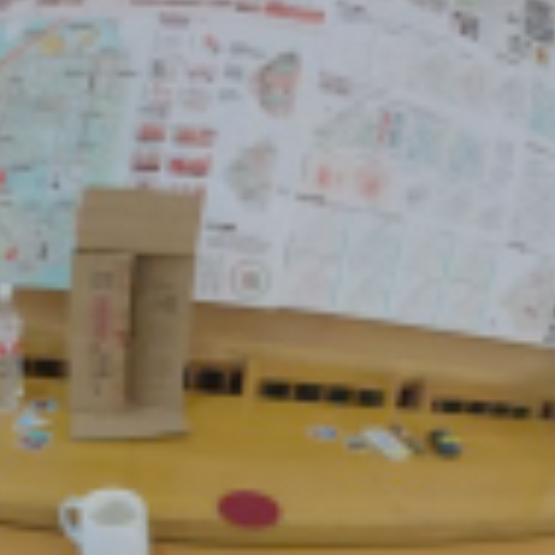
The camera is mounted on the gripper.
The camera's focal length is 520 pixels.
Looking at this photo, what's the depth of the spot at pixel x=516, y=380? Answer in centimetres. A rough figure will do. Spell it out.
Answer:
One hundred twenty-three centimetres.
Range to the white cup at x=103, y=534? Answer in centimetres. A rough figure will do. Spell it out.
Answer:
Fifty-two centimetres.
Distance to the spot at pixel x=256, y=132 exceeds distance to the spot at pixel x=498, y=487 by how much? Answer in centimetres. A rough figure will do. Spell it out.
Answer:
Twenty-one centimetres.
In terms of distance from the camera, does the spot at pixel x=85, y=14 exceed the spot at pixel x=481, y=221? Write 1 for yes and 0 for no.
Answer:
0
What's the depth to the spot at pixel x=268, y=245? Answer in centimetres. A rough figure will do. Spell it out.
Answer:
One hundred eight centimetres.
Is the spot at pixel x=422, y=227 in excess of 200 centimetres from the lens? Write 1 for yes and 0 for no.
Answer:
0
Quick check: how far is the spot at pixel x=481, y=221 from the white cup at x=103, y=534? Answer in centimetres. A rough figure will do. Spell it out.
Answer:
One hundred one centimetres.
